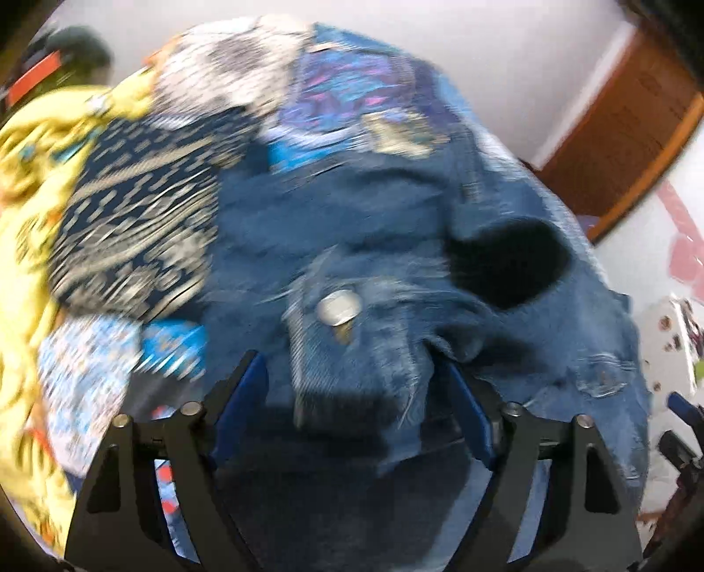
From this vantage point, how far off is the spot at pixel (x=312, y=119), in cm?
31.4 cm

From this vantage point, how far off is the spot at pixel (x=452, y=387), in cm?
9.7 cm

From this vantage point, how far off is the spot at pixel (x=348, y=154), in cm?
20.6 cm

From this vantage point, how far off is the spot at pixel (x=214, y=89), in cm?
28.6 cm

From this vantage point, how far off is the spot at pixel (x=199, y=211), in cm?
18.6 cm

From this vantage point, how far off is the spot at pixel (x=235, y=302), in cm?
14.5 cm

